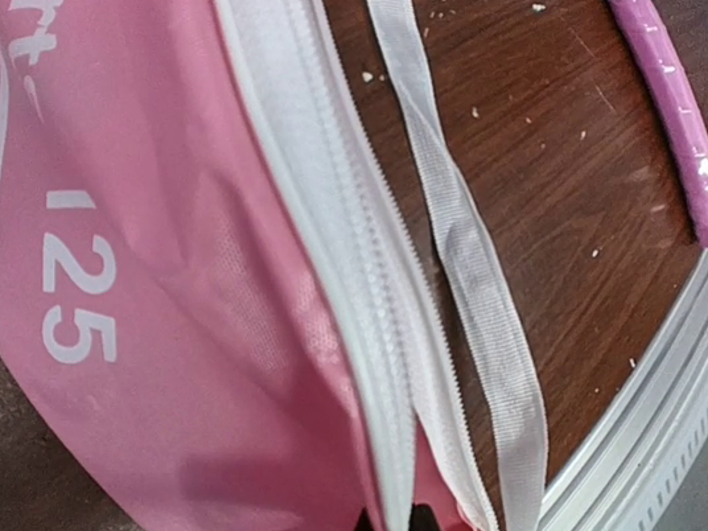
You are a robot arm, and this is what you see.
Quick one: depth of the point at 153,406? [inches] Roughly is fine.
about 4 inches
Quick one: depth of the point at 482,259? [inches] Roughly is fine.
about 6 inches
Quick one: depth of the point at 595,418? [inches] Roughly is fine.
about 7 inches
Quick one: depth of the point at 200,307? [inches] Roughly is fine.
about 4 inches
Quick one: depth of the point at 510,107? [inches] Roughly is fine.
about 6 inches
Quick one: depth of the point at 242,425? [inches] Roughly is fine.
about 5 inches
